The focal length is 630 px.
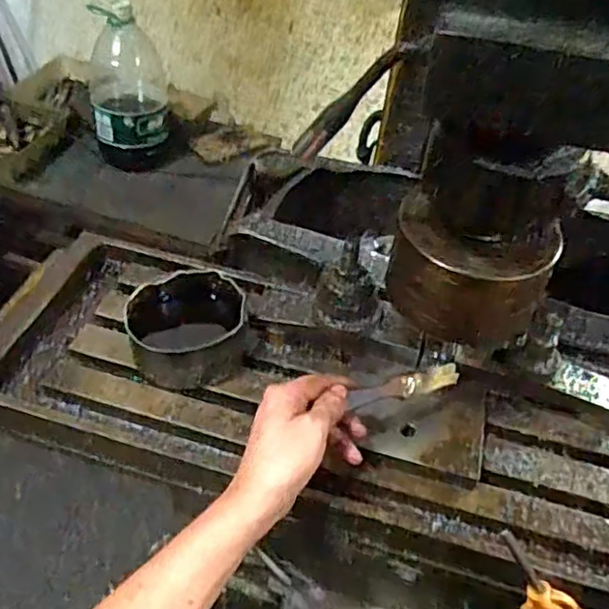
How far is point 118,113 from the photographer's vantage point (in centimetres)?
146.9

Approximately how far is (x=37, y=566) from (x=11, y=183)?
88.5 cm

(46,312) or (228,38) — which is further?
(228,38)

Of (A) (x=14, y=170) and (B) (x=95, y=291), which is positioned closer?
(B) (x=95, y=291)

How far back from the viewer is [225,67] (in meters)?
1.797

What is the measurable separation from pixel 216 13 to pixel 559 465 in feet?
5.096

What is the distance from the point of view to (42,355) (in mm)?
635

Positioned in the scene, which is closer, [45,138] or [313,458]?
[313,458]

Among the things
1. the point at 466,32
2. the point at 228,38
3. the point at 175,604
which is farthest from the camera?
the point at 228,38

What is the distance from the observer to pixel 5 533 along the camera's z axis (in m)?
1.364

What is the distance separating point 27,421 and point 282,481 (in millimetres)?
309

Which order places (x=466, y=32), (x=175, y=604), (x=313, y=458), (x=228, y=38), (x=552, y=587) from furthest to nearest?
(x=228, y=38) → (x=552, y=587) → (x=313, y=458) → (x=175, y=604) → (x=466, y=32)

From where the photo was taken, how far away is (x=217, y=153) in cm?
161.7

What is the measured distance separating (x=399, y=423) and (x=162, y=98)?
1229 mm

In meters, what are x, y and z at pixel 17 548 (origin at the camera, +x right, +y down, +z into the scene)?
(-0.627, 0.534, 1.371)

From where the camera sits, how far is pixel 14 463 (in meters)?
1.409

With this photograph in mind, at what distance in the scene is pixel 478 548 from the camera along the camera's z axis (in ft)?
1.628

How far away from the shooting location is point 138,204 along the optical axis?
5.425 feet

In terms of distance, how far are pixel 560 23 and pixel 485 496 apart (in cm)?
36.8

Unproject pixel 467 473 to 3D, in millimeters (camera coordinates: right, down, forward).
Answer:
(134, 139, 518)

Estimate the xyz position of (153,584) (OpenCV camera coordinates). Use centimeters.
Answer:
(-8.9, 16.5, 37.1)

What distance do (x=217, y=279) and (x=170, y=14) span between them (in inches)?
56.20

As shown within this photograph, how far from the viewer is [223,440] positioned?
56.4 cm
